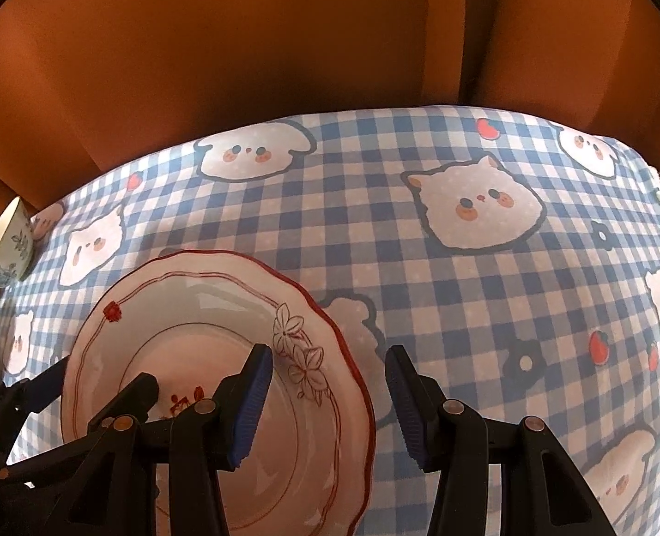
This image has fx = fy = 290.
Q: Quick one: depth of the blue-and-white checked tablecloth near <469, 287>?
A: 0.147 m.
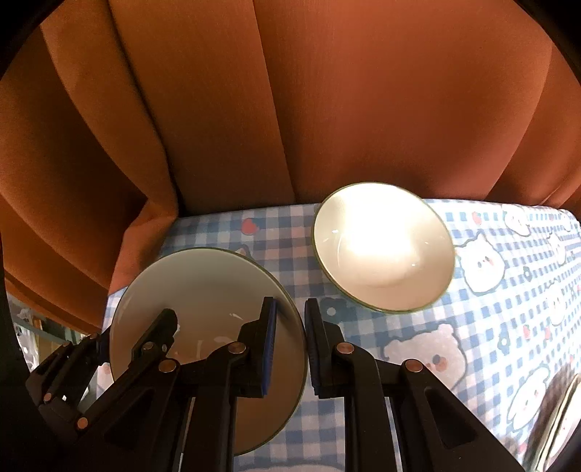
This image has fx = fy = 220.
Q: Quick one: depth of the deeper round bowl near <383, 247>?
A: 0.213 m.
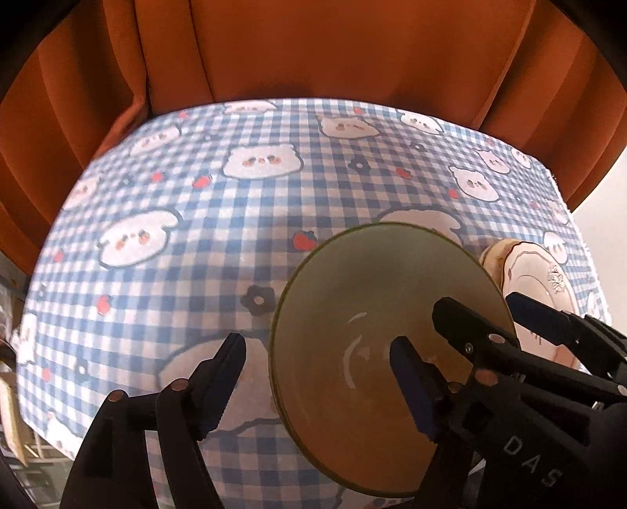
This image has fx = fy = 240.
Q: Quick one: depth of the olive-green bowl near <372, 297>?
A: 0.127 m.
